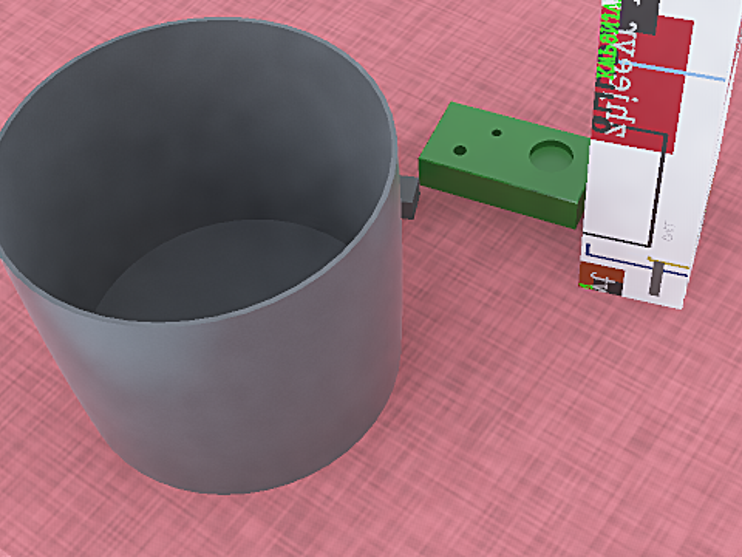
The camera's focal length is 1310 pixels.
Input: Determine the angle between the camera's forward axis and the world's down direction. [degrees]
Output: 38°
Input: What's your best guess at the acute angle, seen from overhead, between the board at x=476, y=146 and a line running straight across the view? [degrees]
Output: 25°
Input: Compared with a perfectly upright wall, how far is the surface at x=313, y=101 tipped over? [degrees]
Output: 2°
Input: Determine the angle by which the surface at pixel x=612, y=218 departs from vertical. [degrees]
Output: 0°
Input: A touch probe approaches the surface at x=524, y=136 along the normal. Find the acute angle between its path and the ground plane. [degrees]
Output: 90°
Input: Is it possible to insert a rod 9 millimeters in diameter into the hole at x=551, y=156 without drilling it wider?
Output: yes
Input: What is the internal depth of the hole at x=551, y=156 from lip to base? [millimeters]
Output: 4 millimeters
